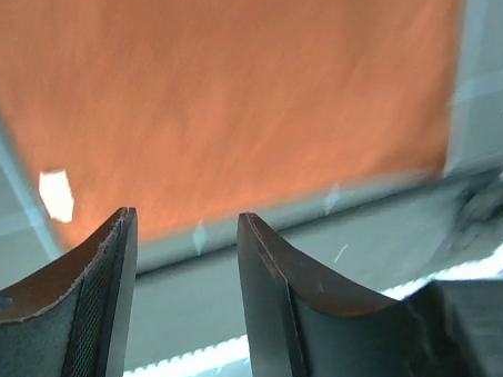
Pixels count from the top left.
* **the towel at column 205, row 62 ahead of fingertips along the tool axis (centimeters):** 13.1
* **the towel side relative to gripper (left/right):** right
